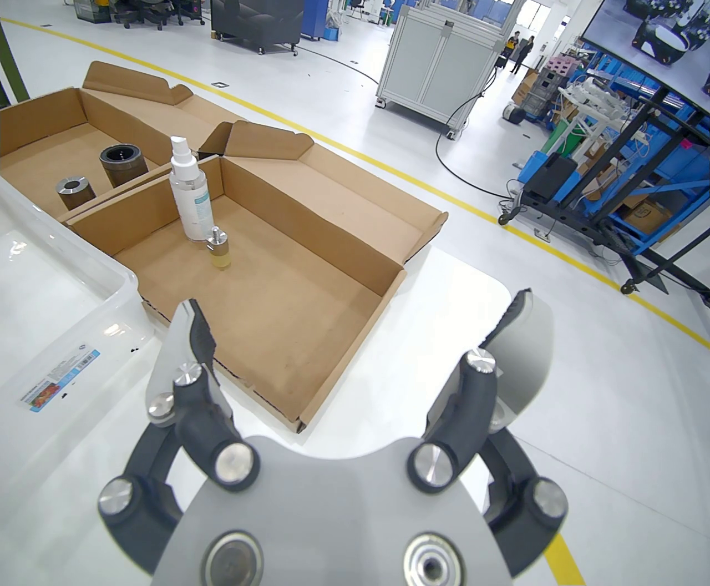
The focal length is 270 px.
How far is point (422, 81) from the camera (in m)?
2.30
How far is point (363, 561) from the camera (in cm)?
4.4
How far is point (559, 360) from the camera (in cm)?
116.0
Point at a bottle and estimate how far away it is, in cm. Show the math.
Location: (189, 195)
Edges: (172, 192), (207, 185)
Span in pixels = √((207 − 172)² + (192 − 185)²) = 36 px
Actual span ≈ 4.1 cm
Depth = focal length × actual span ÷ span in pixels = 270 × 4.1 ÷ 36 = 30.8 cm
